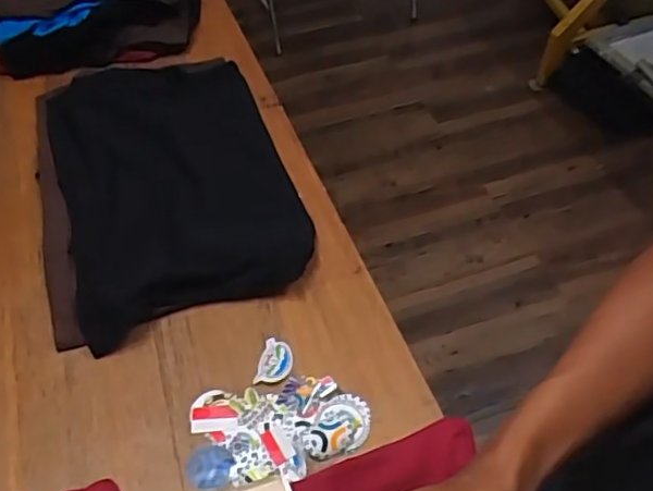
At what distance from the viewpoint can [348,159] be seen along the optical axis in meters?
2.219

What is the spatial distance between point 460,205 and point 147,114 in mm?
1244

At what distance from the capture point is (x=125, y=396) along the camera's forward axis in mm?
765

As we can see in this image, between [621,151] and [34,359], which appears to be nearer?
[34,359]

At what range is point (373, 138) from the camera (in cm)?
228.4

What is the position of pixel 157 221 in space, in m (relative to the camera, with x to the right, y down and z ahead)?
(-0.242, -0.034, 0.908)

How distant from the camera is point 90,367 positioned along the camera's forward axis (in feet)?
2.585

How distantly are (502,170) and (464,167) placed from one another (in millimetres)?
131

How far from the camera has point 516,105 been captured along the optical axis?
2.492 meters

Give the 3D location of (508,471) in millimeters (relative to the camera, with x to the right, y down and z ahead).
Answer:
(106, 131, 370)

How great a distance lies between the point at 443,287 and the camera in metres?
1.872

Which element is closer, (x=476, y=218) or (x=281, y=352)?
(x=281, y=352)

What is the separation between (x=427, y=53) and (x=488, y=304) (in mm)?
1230

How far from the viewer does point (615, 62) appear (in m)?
2.248

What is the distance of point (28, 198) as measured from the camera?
38.72 inches

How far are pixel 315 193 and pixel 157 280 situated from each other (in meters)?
0.313

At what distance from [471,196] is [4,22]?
4.814 ft

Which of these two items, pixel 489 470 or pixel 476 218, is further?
pixel 476 218

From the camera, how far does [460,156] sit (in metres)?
2.246

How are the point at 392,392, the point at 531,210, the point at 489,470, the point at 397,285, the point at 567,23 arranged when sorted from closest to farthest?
the point at 489,470, the point at 392,392, the point at 397,285, the point at 531,210, the point at 567,23

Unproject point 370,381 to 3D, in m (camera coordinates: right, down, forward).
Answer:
(0.055, 0.169, 0.795)

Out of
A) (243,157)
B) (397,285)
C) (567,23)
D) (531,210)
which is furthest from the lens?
(567,23)

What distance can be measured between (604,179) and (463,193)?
1.658 ft
